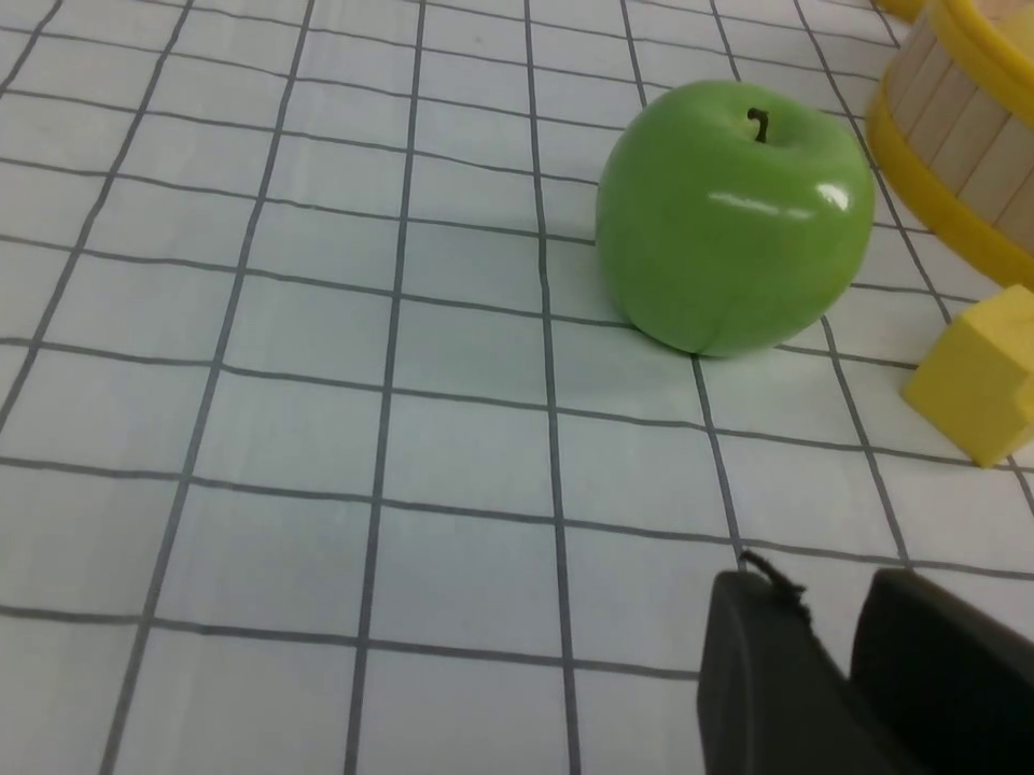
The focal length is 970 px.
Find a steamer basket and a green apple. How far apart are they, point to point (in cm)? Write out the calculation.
Steamer basket: at (1000, 152), depth ≈ 35.1 cm
Green apple: at (736, 181), depth ≈ 26.2 cm
Gap across the image ≈ 12.5 cm
Depth gap = 35.1 − 26.2 = 8.9 cm
Distance = √(gap across the image² + depth gap²) = √(12.5² + 8.9²) = 15.3 cm
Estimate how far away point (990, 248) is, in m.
0.364
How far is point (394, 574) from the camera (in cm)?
23.9
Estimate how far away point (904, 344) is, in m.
0.333
